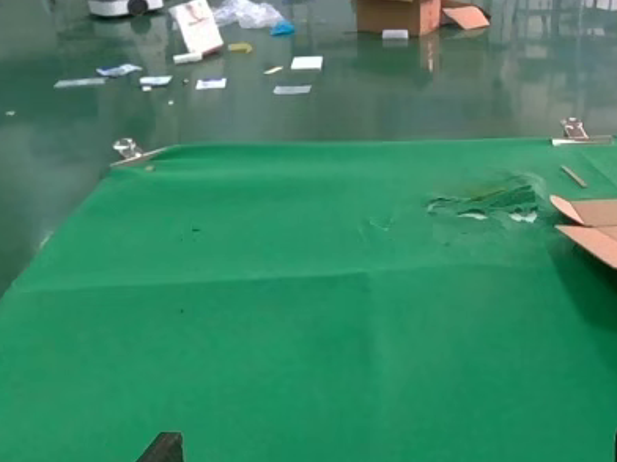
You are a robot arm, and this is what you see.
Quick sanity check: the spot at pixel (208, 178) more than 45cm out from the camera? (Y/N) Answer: Y.
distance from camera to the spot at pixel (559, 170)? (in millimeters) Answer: 683mm.
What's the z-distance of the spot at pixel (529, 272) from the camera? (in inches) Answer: 20.1in.
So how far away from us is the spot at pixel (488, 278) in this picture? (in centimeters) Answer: 50.5cm.
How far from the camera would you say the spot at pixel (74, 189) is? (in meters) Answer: 2.376m.
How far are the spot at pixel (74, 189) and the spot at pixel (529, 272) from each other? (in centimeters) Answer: 214.7cm.
